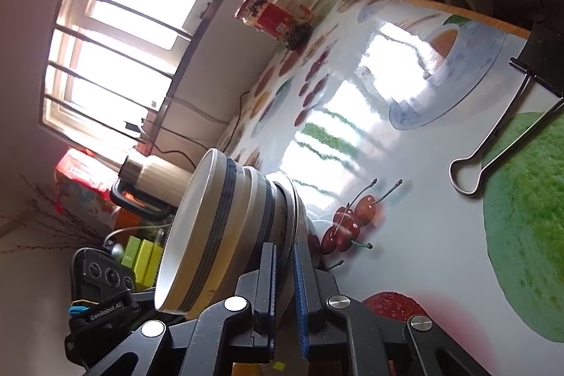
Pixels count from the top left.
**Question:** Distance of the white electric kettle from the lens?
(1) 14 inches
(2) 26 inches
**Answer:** (2) 26 inches

